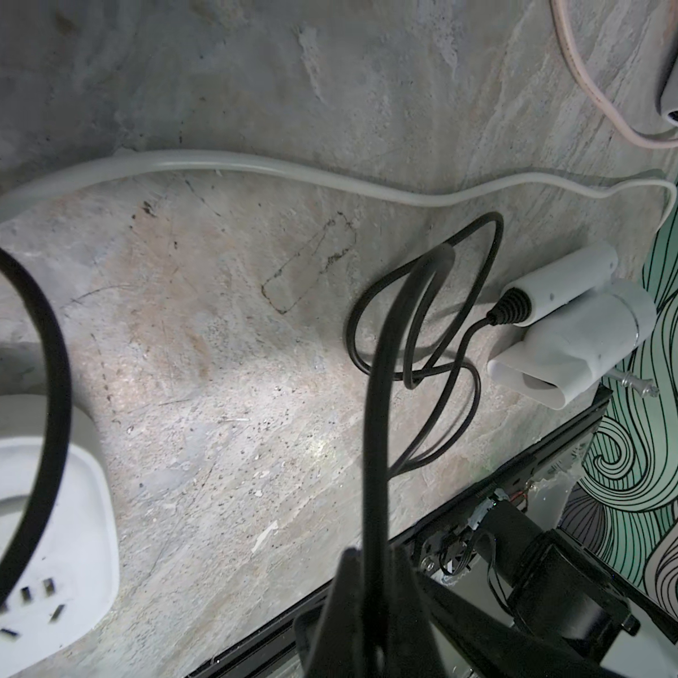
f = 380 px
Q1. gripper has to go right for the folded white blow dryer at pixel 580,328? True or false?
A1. True

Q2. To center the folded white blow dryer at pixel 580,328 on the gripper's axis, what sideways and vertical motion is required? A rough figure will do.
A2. 0.17 meters to the right and 0.04 meters down

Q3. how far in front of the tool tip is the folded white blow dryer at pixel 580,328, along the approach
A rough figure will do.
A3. 0.21 meters

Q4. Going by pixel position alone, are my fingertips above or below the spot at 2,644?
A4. Above

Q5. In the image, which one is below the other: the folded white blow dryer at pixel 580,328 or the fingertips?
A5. The fingertips

